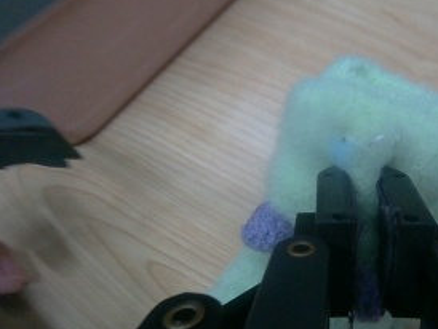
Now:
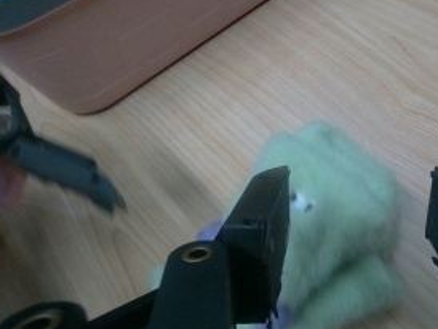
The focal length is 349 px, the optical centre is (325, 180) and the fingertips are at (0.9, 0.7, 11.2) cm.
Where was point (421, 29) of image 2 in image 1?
out of view
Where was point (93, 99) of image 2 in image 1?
[80, 126]
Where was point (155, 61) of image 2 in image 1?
[141, 72]
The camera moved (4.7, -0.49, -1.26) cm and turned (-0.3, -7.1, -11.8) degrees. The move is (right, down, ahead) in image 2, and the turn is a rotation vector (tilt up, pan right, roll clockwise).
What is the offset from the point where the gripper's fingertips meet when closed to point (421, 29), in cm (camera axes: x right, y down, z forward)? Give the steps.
Same point in image 1: out of view, so can't triangulate
Depth by eye: about 25.8 cm
Right of the camera = (x - centre x) * depth / focal length = (421 - 325) * 25.8 / 349 = 7.1 cm
Down from the camera = (y - centre y) * depth / focal length = (29 - 180) * 25.8 / 349 = -11.2 cm
Offset = (right, down, depth) - fingertips = (7.1, -11.2, 25.8) - (0.9, 0.7, 11.2) = (6.2, -11.9, 14.6) cm
Between the fingers? no
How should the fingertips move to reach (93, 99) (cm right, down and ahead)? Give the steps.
Same point in image 1: (80, 126)
Lens distortion: small
Without the rotation = (80, 126) rotated by (0.3, 7.1, 11.8) degrees = (154, 87)
Parallax in x = 154 - 93 = 61 px
Pixels from centre = 154 - 325 = -171 px
Depth = (focal length * move right - pixels from centre * move ahead) / parallax = (349 * 4.7 - (-171) * (-1.26)) / 61 = (1640.3 - 215.46) / 61 = 1424.84 / 61 = 23.4 cm
Right of the camera: about -15.8 cm
Down from the camera: about -5.4 cm
Offset = (right, down, depth) - fingertips = (-15.8, -5.4, 23.4) - (0.9, 0.7, 11.2) = (-16.7, -6.1, 12.2) cm
Between the fingers? no
